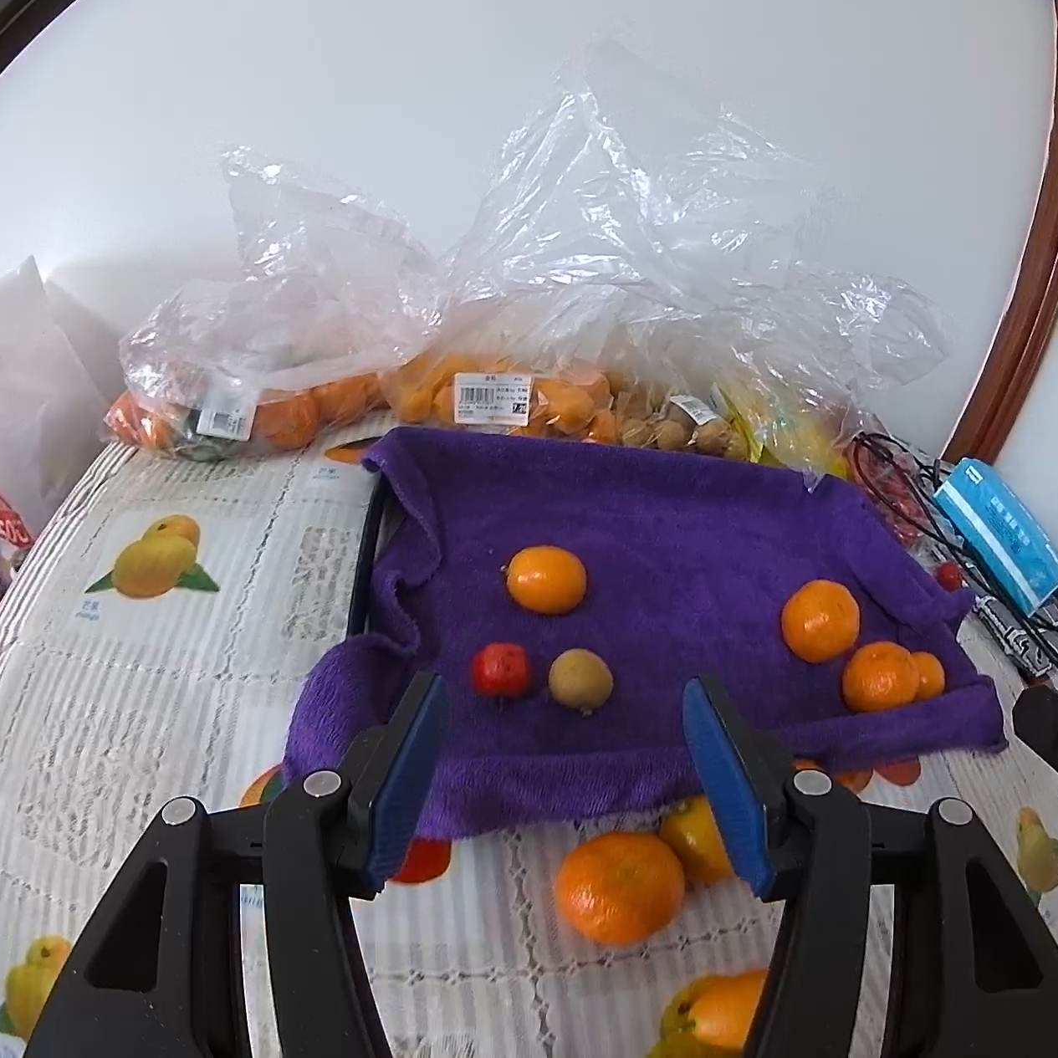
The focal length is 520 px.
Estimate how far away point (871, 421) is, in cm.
45.7
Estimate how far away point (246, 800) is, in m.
0.147
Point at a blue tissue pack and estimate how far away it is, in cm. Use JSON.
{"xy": [1003, 535], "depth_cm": 34.0}
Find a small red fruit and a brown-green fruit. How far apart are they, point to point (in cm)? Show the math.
Small red fruit: pixel (501, 669), depth ≈ 19.1 cm
Brown-green fruit: pixel (580, 677), depth ≈ 19.9 cm
Difference in the image plane ≈ 3.1 cm
Depth difference = 19.9 − 19.1 = 0.8 cm
Straight-line distance = √(difference in the image plane² + depth difference²) = √(3.1² + 0.8²) = 3.2 cm
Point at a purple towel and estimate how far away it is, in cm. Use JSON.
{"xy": [660, 523], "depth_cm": 31.9}
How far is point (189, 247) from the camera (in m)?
0.302
